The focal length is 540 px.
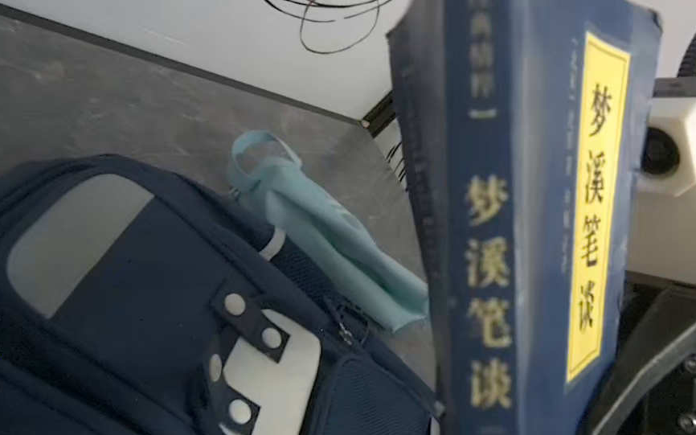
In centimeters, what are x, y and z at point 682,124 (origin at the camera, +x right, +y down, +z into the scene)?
(12.0, -3.1, 17.0)

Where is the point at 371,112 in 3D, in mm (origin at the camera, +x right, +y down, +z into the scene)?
(49, -175, 973)

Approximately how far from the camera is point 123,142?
523 millimetres

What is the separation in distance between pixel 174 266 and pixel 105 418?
96 millimetres

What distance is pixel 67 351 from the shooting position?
0.978 feet

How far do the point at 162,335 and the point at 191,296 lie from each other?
3.6cm

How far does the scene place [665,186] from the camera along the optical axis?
18.6 centimetres

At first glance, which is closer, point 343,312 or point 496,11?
point 496,11

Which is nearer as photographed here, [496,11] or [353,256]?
[496,11]

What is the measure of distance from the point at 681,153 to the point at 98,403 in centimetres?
28.8

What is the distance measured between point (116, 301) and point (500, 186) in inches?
11.79

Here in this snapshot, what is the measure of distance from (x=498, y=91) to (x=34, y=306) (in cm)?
28.3

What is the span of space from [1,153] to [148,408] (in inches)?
8.80

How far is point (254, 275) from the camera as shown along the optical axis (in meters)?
0.422

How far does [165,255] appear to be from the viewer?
0.372 metres

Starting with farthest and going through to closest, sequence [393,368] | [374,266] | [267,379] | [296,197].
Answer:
[374,266] → [296,197] → [393,368] → [267,379]

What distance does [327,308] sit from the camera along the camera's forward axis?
1.560 ft

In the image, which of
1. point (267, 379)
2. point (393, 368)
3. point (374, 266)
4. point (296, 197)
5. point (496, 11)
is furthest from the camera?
point (374, 266)

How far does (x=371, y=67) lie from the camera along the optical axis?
88.0 centimetres

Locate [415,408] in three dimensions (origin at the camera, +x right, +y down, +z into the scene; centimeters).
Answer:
(5.8, 14.3, 44.4)

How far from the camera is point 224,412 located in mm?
341

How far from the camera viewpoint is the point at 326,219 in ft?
1.788

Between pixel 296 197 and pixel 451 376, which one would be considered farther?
pixel 296 197
